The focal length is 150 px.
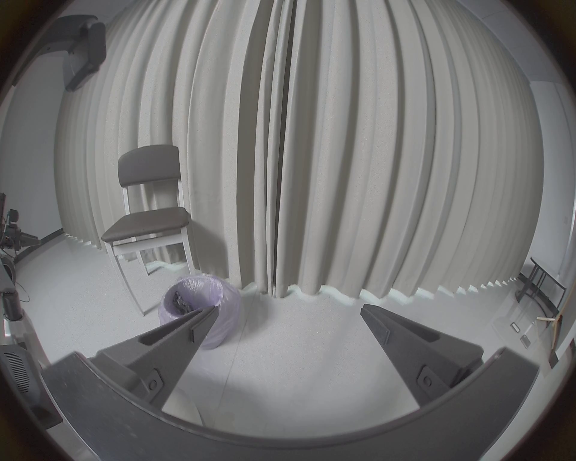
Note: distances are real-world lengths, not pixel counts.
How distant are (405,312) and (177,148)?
1.600 meters

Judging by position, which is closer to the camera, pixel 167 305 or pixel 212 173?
pixel 167 305

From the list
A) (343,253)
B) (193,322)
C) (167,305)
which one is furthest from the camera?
(343,253)

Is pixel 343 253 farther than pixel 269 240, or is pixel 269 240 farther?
pixel 343 253

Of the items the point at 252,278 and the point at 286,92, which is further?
the point at 252,278

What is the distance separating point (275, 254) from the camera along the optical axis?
0.707 m

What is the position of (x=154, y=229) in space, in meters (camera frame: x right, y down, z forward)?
(-0.511, -0.007, 0.484)

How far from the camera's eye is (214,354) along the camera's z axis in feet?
1.546

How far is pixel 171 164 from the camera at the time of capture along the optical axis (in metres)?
0.706

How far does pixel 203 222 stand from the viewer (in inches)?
27.82

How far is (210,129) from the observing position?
1.871 feet

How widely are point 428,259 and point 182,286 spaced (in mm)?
1204

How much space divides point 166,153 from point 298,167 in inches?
29.19

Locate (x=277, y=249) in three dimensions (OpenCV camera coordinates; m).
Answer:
(-0.043, 0.081, 0.680)

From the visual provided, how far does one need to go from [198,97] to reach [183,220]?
0.542 metres

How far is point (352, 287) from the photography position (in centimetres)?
77.1

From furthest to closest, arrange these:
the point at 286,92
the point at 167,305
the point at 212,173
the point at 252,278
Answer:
the point at 252,278, the point at 212,173, the point at 286,92, the point at 167,305

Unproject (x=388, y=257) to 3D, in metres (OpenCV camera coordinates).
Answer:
(0.507, 0.136, 0.691)

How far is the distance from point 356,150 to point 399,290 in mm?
838

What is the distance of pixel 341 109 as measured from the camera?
49.2cm

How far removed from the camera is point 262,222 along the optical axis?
2.151 ft

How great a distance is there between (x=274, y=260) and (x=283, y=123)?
0.589m

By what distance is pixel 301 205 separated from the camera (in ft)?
2.287
